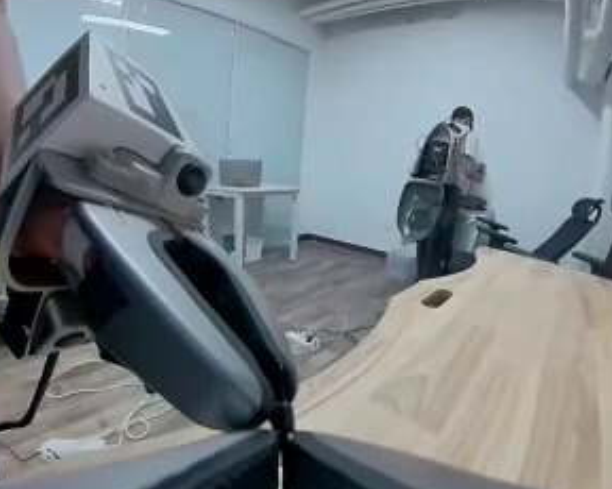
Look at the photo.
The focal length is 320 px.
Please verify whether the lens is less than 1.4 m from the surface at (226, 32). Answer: no
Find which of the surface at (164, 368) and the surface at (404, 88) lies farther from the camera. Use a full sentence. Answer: When the surface at (164, 368) and the surface at (404, 88) are compared by camera distance, the farther is the surface at (404, 88).
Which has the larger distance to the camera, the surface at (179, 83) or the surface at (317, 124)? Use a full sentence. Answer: Between the surface at (179, 83) and the surface at (317, 124), the one lying at greater depth is the surface at (317, 124).
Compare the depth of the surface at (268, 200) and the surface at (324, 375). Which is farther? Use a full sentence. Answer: Of the surface at (268, 200) and the surface at (324, 375), the one farther from the camera is the surface at (268, 200).
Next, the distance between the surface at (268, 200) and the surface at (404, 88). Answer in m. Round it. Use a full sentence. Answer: The real-world distance between the surface at (268, 200) and the surface at (404, 88) is approximately 1.9 m.
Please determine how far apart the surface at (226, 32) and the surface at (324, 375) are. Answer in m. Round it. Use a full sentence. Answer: Between the surface at (226, 32) and the surface at (324, 375), the distance is 3.5 m.
